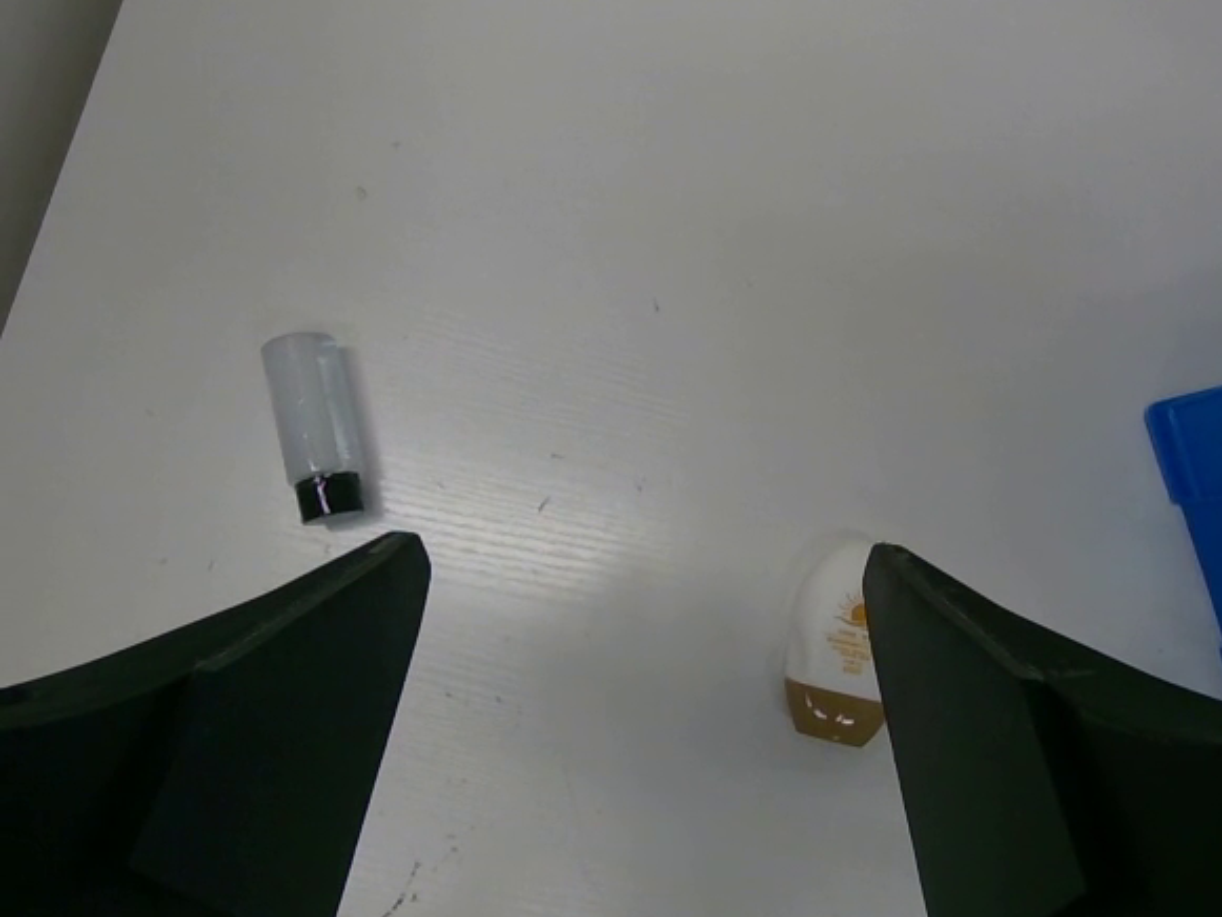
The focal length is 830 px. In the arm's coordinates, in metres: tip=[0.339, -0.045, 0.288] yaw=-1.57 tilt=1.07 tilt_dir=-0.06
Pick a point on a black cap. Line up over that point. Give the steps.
Black cap: pixel (324, 497)
Going straight down, the gripper lands at: (610, 598)
Offset right in the image: about -0.136 m
Offset up in the image: about 0.045 m
Image right, in the arm's axes = (cos(yaw), sin(yaw)) = (cos(-1.57), sin(-1.57)) = (0.001, -1.000)
Image up, in the arm's axes = (-sin(yaw), cos(yaw)) = (1.000, 0.001)
Move = offset right * image right + offset up * image up = -0.136 * (0.001, -1.000) + 0.045 * (1.000, 0.001) = (0.045, 0.136) m
Goal = tip + move = (0.339, -0.045) + (0.045, 0.136) = (0.384, 0.091) m
Length of the move = sqrt(0.045^2 + 0.136^2) = 0.143 m
Lined up before the move (within 0.02 m)? 0.143 >= 0.02, so no
